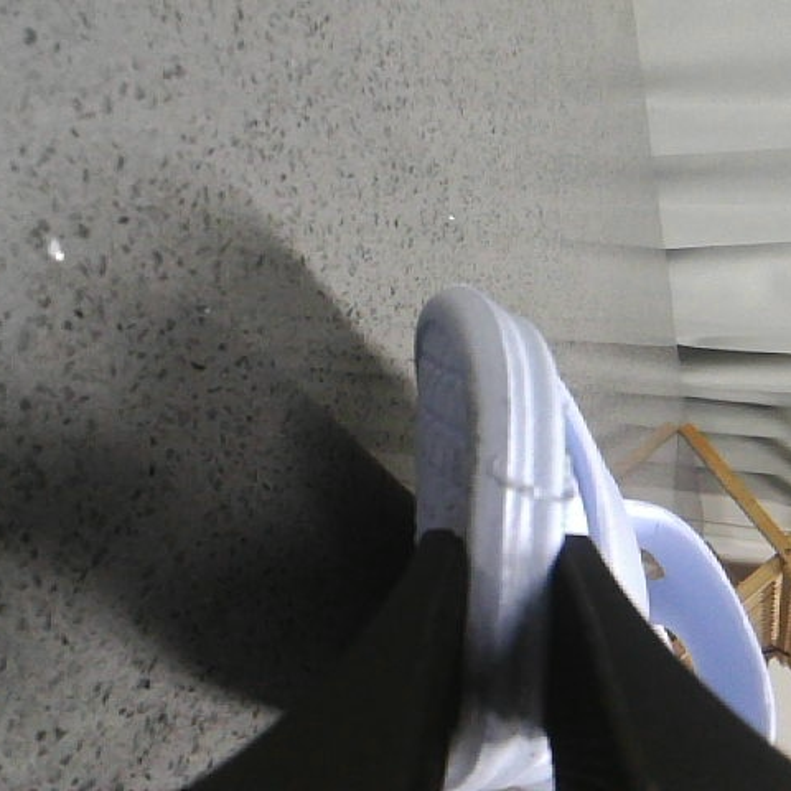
Relative to the jaws and in their own frame, the slipper at pixel x=493, y=414 is zero centimetres left, three centimetres up and zero centimetres forward.
